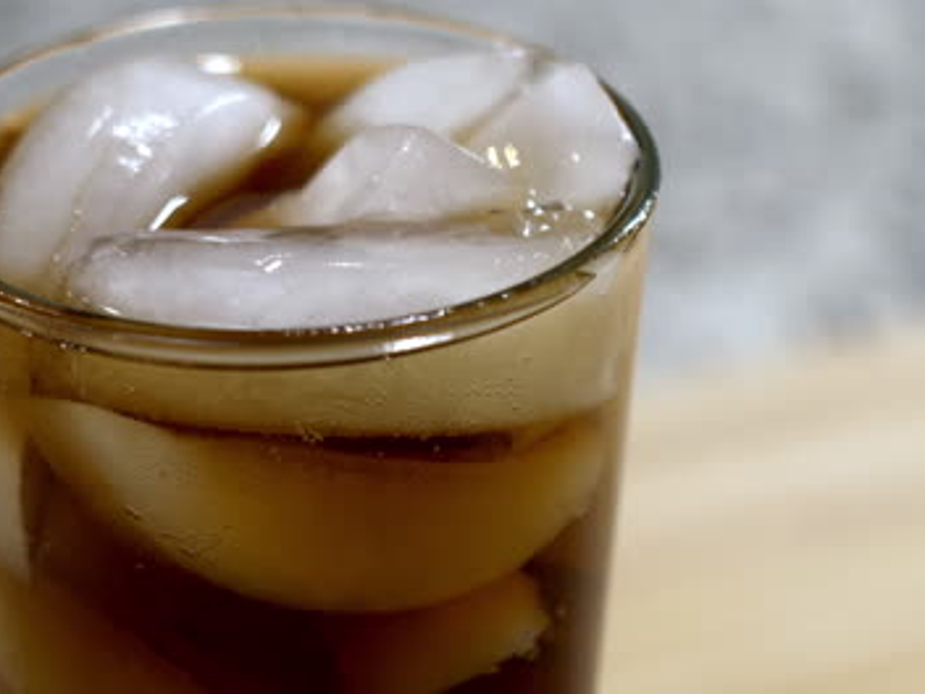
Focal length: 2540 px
Tell me the distance from the camera to the ice cube at x=324, y=506. [cm] Answer in a sentence. It's 26 centimetres away.
how long the ice cube at x=324, y=506 in real life
[cm] Tell me briefly. Looks like 5 centimetres.
